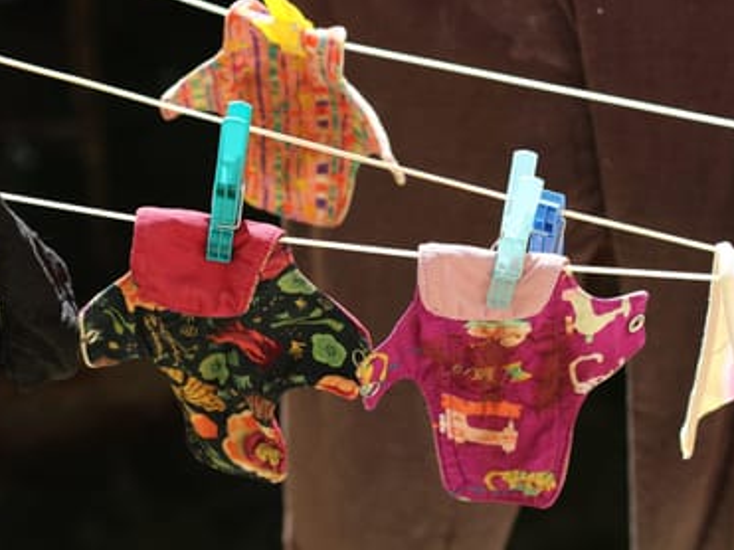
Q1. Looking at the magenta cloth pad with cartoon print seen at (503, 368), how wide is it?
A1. 0.4 ft.

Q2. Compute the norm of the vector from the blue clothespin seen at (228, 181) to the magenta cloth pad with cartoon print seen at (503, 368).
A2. 0.6 ft.

